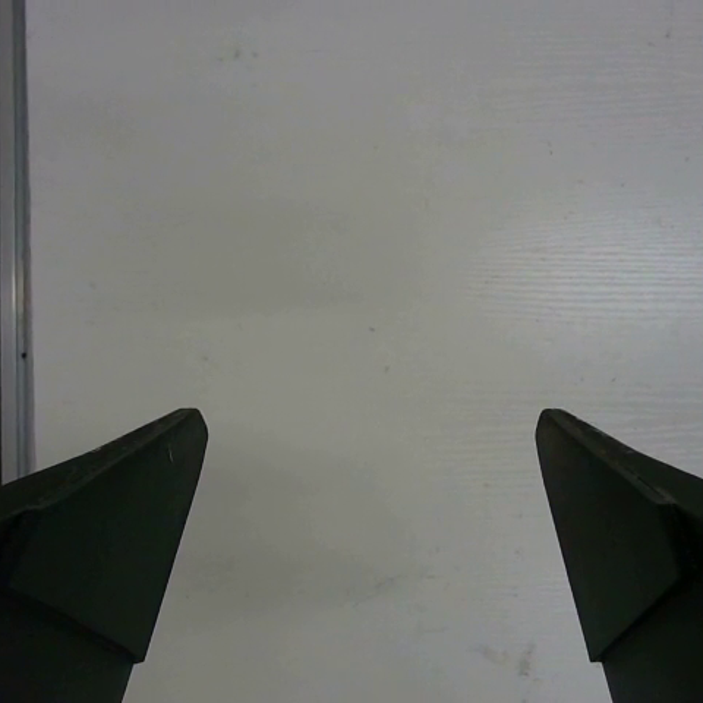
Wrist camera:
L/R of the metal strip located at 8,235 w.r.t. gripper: left
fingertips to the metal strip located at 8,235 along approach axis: 21.3 cm
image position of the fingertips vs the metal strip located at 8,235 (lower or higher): lower
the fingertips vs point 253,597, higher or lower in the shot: higher
